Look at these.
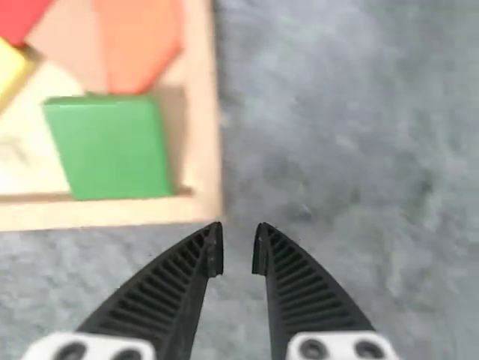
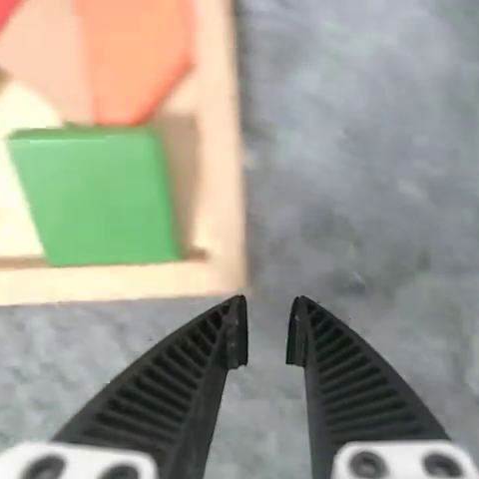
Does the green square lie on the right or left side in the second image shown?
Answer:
left
